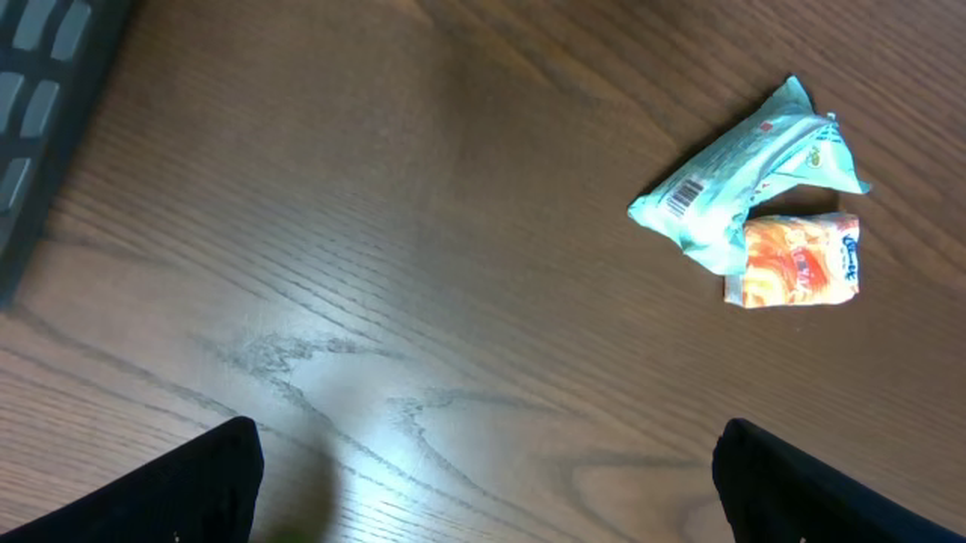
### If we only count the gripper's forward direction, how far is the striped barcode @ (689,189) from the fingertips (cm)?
For the fingertips to be even with the striped barcode @ (689,189), the arm must advance 20.0 cm.

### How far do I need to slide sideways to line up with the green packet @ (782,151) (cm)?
Measured left/right from the fingertips, the green packet @ (782,151) sits 15.9 cm right.

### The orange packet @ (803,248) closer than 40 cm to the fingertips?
yes

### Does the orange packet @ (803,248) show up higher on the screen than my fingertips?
Yes.

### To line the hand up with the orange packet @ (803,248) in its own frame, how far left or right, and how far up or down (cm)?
To center the orange packet @ (803,248) on the tool axis, the gripper moves 18.9 cm right and 4.2 cm down.

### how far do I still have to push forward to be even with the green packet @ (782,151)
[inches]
Along the tool axis, the green packet @ (782,151) sits beyond the tool tip by 7.6 in.

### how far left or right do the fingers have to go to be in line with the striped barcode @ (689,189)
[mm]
The left-right offset of the striped barcode @ (689,189) with respect to the end effector is 115 mm right.

